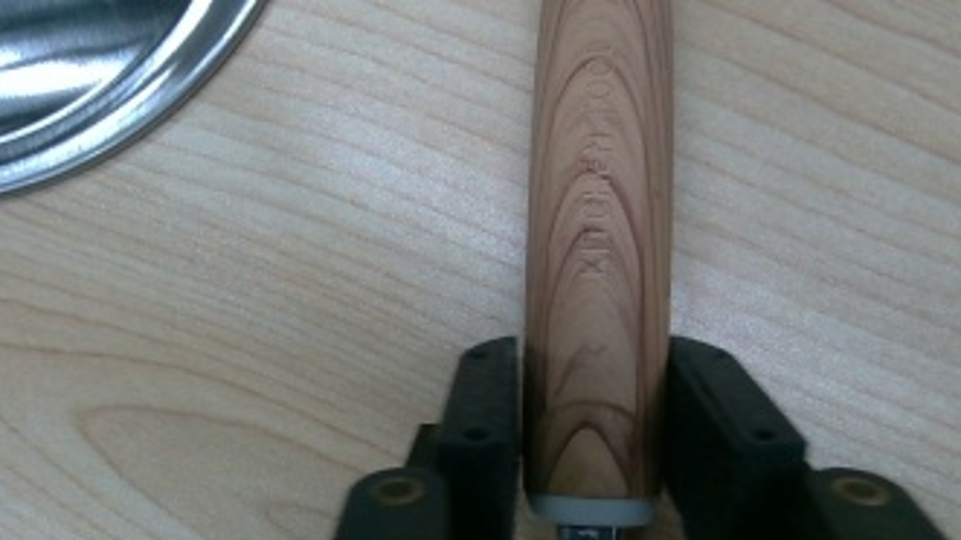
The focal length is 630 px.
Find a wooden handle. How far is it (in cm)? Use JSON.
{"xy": [602, 132], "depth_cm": 8.7}
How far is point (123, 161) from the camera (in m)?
0.118
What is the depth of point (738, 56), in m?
0.115
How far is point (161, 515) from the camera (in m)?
0.113
